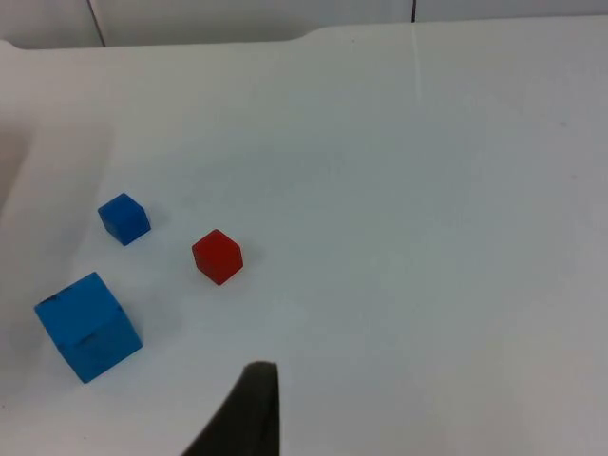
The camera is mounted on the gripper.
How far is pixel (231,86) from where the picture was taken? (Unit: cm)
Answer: 66.4
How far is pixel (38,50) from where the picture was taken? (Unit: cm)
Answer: 74.0
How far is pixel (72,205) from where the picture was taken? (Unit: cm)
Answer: 55.6
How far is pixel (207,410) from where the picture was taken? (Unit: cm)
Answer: 41.2
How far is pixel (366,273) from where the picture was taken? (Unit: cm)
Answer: 48.0
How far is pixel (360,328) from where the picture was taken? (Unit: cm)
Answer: 44.7
